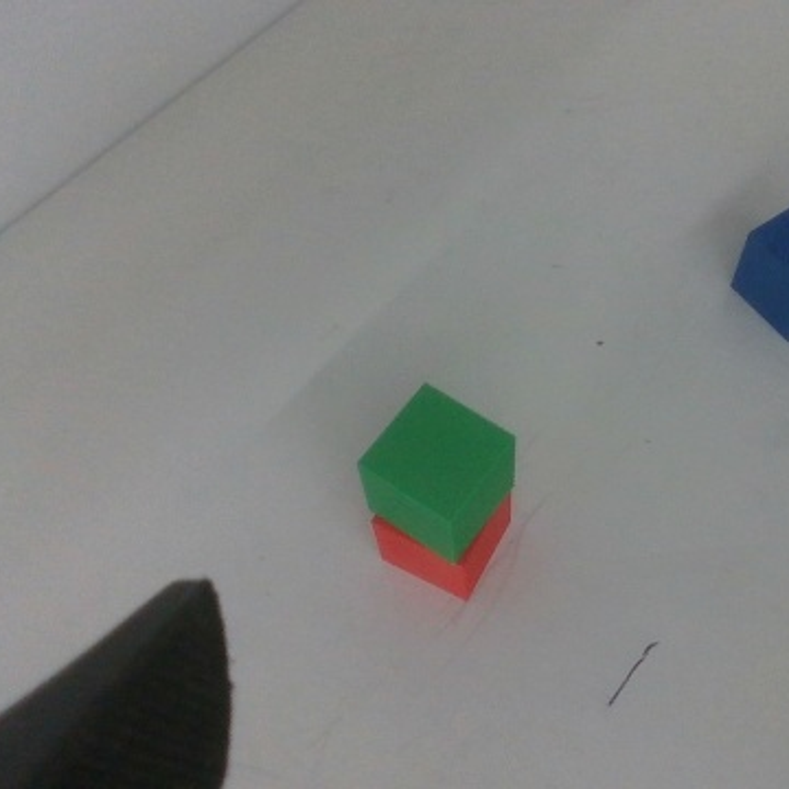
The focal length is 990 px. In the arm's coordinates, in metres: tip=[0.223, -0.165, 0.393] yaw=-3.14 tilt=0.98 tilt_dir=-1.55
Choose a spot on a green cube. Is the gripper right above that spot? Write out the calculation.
Green cube: pixel (439, 461)
Going straight down, the gripper lands: below the picture
Offset right in the picture ≈ -0.041 m
Offset up in the picture ≈ 0.171 m
Picture right, in the arm's axes = (cos(yaw), sin(yaw)) = (cos(-3.14), sin(-3.14)) = (-1.000, -0.002)
Picture up, in the arm's axes = (-sin(yaw), cos(yaw)) = (0.002, -1.000)
Move = offset right × picture right + offset up × picture up = -0.041 × (-1.000, -0.002) + 0.171 × (0.002, -1.000) = (0.041, -0.171) m
Goal = tip + move = (0.223, -0.165) + (0.041, -0.171) = (0.264, -0.336) m
Distance to move = √(0.041² + (-0.171)²) = 0.176 m
Lined up (within 0.02 m)? 0.176 ≥ 0.02, so no
